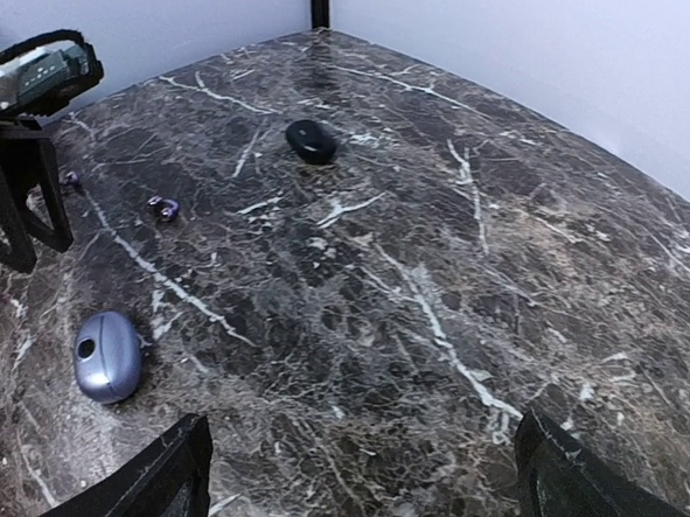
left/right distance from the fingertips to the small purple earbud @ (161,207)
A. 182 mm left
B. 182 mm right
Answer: A
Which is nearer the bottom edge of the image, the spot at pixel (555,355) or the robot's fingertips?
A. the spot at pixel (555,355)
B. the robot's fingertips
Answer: B
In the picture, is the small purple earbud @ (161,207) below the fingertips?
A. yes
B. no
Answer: B
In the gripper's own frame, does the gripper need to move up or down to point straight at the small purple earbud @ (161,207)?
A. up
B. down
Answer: B
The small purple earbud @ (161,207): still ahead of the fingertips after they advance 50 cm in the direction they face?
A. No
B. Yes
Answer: A
